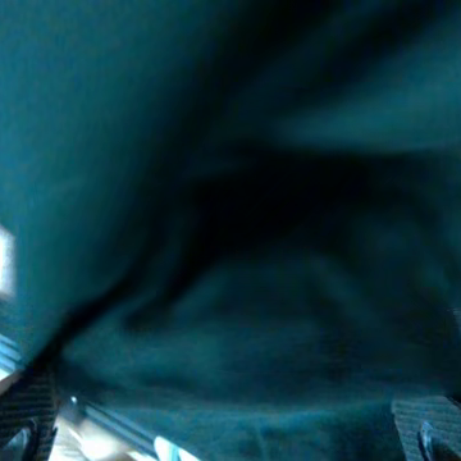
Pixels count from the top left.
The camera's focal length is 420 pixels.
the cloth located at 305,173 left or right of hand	right
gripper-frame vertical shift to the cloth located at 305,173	up: 4 cm
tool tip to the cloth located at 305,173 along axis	4 cm
